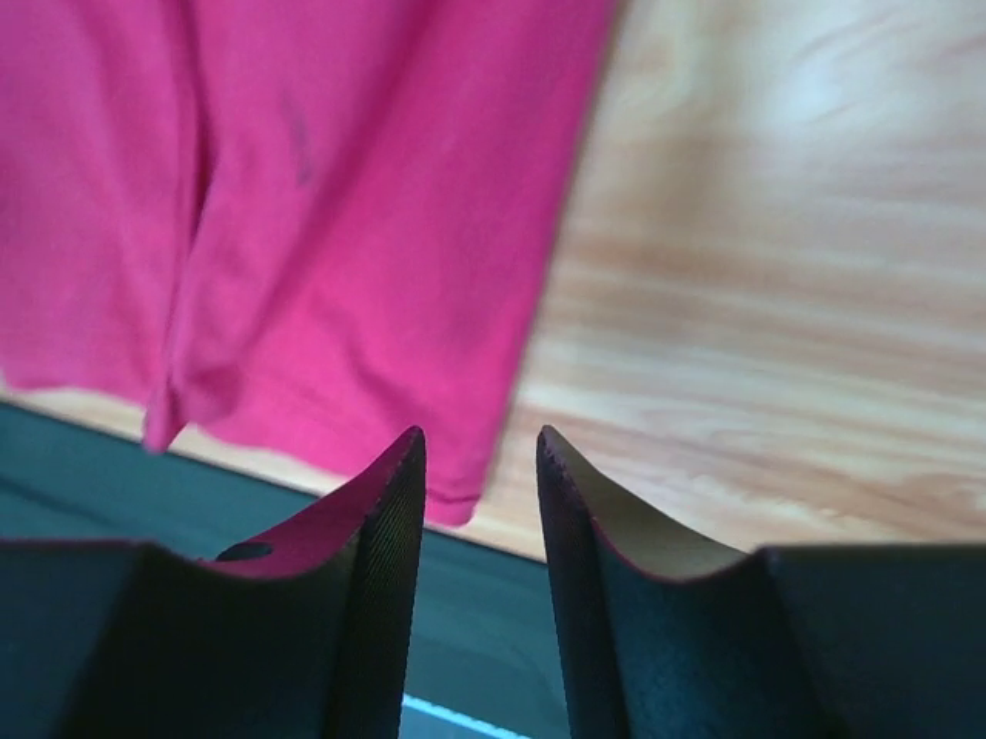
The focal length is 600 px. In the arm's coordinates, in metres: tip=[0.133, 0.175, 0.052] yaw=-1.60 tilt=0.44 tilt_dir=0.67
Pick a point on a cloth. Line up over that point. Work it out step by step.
Cloth: pixel (279, 211)
Going straight down, the gripper lands at: (522, 367)
Error right in the image ≈ -0.066 m
Error up in the image ≈ 0.047 m
Image right, in the arm's axes = (cos(yaw), sin(yaw)) = (cos(-1.60), sin(-1.60)) = (-0.029, -1.000)
Image up, in the arm's axes = (-sin(yaw), cos(yaw)) = (1.000, -0.029)
Move = error right × image right + error up × image up = -0.066 × (-0.029, -1.000) + 0.047 × (1.000, -0.029) = (0.049, 0.065) m
New position = tip + move = (0.133, 0.175) + (0.049, 0.065) = (0.182, 0.240) m
Distance to move = √(0.049² + 0.065²) = 0.081 m
Already lined up (within 0.02 m)? 0.081 ≥ 0.02, so no
